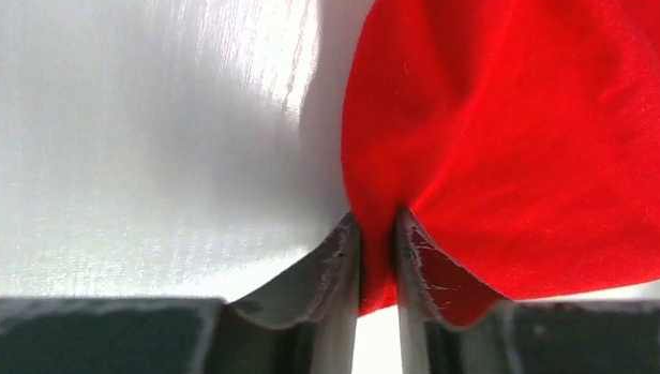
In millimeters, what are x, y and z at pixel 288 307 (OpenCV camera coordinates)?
(-6, 19, 75)

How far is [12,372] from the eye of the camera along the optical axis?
0.035m

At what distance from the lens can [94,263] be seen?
4.76 inches

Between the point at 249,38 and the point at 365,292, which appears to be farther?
the point at 365,292

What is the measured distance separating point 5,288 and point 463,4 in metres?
0.135

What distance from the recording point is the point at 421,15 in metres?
0.123

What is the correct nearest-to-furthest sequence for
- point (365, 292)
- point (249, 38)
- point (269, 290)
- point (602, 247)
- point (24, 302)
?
point (24, 302) < point (269, 290) < point (249, 38) < point (365, 292) < point (602, 247)

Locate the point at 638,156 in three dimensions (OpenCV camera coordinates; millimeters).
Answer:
(128, -12, 179)

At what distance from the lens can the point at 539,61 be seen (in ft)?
0.492

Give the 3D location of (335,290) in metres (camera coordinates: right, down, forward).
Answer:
(0.001, 0.019, 0.085)

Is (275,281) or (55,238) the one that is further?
(55,238)

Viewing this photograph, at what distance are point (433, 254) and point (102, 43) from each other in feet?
0.272

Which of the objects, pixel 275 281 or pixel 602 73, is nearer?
pixel 275 281

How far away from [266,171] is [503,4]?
3.29 inches

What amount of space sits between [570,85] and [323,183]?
9.8cm

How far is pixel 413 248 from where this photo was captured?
106mm

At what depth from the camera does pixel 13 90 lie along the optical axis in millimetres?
97

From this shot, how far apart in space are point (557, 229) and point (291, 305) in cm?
14.6

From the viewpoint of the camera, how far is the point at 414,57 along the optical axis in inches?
4.93

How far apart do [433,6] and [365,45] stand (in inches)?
0.91

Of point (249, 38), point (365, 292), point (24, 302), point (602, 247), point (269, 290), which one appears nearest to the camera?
point (24, 302)

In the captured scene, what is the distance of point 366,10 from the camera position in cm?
11.7

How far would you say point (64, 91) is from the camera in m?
0.100
